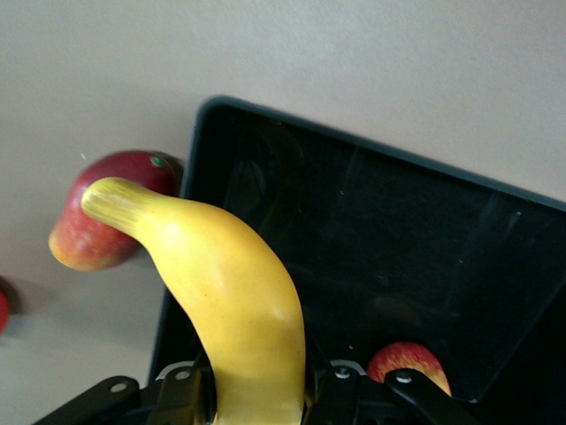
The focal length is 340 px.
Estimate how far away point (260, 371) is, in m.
0.112
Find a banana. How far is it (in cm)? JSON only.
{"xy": [218, 269], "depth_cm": 10.8}
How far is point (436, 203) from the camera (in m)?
0.273
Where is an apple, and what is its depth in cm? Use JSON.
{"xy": [403, 354], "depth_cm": 29.0}
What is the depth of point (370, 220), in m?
0.282
